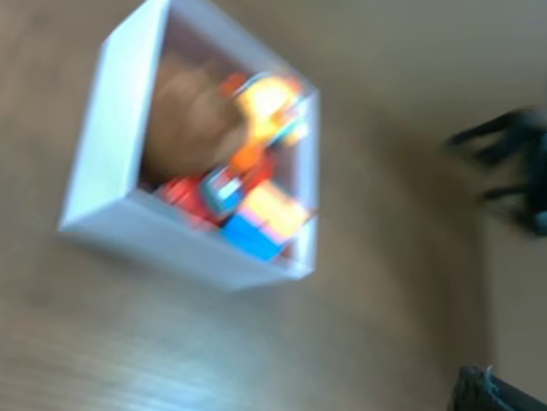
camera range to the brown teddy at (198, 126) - 378 millimetres.
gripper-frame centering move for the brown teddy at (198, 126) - Left: 12 millimetres, then down: 34 millimetres.
